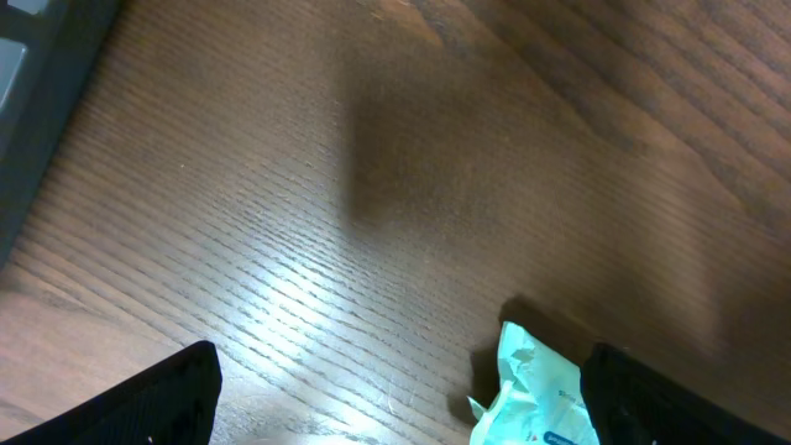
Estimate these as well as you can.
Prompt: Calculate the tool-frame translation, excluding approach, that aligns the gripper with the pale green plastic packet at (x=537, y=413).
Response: To line the gripper up with the pale green plastic packet at (x=537, y=413) in its own frame, it should move 63 mm right and 84 mm down.

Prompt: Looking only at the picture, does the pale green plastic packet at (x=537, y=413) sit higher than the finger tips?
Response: No.

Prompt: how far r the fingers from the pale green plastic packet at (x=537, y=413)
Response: The fingertips are 118 mm from the pale green plastic packet at (x=537, y=413).

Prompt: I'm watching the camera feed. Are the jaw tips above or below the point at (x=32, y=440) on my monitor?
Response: In the photo, the jaw tips are above the point at (x=32, y=440).

